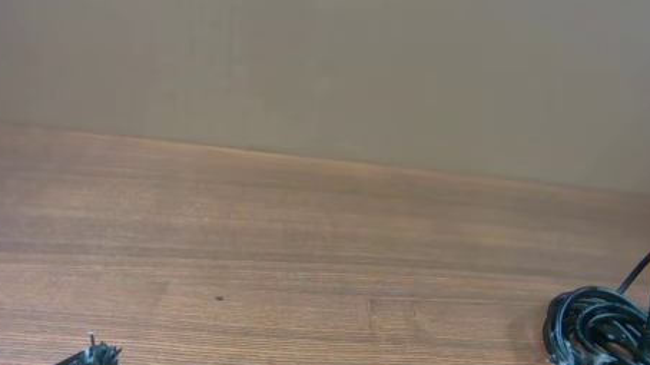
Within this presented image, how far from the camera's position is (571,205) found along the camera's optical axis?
0.609 meters

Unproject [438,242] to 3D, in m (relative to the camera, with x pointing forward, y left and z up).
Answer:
(0.478, -0.119, -0.063)

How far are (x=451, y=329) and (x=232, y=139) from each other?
38.2 centimetres

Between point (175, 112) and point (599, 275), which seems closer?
point (599, 275)

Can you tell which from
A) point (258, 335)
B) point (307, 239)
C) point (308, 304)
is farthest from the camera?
point (307, 239)

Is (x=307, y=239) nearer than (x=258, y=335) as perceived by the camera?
No

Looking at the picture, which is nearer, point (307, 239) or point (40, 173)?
point (307, 239)

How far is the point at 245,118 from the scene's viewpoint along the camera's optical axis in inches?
23.89

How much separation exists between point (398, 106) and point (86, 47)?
381mm

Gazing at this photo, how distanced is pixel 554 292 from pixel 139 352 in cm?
36.3

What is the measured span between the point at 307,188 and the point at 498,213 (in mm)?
234

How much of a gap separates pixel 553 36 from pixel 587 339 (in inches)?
15.51

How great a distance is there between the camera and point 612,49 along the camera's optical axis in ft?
1.909

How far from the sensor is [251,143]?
0.622 meters

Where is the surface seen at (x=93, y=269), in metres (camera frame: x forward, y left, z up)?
(0.372, 0.183, -0.070)

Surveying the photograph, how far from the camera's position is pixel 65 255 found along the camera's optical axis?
0.382 metres

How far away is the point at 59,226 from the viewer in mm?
417

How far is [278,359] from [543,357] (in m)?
0.207

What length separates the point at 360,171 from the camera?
0.610 m

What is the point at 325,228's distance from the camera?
47.4cm

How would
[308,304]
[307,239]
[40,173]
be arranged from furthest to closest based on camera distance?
[40,173], [307,239], [308,304]

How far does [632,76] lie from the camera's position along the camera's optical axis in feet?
1.964

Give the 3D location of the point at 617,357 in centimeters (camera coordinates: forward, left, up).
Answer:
(30.8, -20.6, -12.3)
